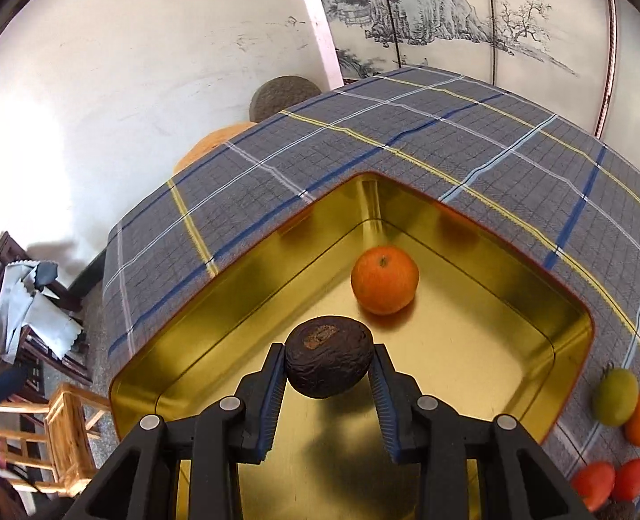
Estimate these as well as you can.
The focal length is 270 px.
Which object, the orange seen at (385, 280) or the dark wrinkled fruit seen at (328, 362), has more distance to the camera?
Checking the orange seen at (385, 280) against the dark wrinkled fruit seen at (328, 362), the farther from the camera turns out to be the orange.
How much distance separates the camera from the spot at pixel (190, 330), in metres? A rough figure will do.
The spot at pixel (190, 330) has a depth from the camera of 0.16 metres.
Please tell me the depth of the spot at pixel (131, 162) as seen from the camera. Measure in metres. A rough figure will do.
The spot at pixel (131, 162) sits 1.17 metres from the camera.
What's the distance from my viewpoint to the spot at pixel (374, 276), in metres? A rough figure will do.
Relative to the camera, the spot at pixel (374, 276) sits at a depth of 0.15 metres.
